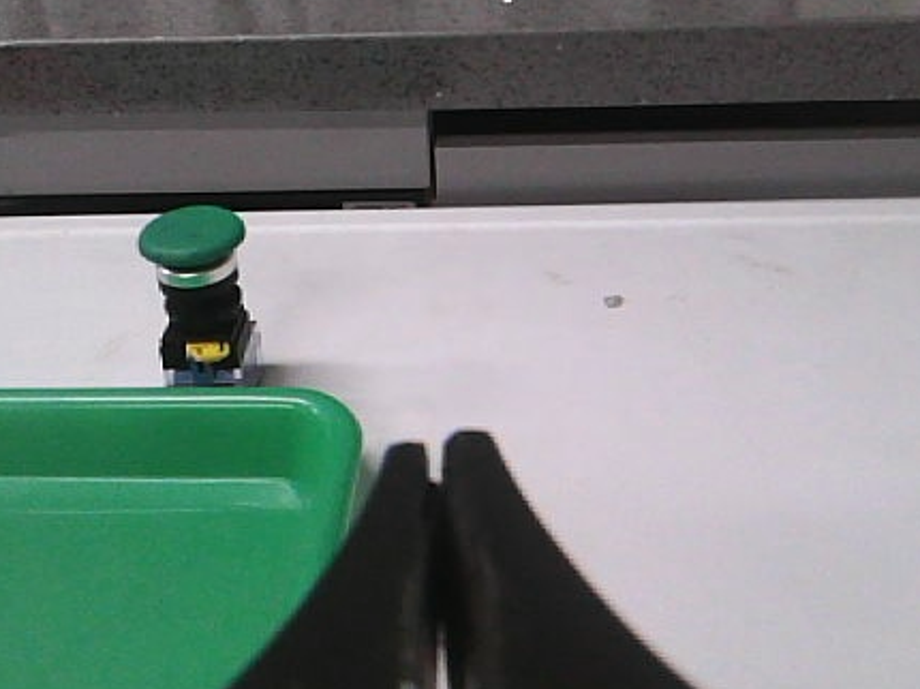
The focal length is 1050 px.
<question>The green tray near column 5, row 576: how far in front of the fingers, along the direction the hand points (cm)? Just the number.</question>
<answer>18.1</answer>
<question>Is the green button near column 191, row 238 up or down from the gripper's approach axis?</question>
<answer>down</answer>
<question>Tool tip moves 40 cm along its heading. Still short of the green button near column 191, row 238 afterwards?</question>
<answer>No</answer>
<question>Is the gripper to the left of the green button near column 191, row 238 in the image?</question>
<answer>No</answer>
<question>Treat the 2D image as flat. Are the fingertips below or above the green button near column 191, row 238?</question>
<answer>Below</answer>
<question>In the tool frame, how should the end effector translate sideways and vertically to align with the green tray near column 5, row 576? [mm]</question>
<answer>left: 140 / down: 152</answer>
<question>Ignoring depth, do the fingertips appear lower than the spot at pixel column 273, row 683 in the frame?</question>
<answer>No</answer>
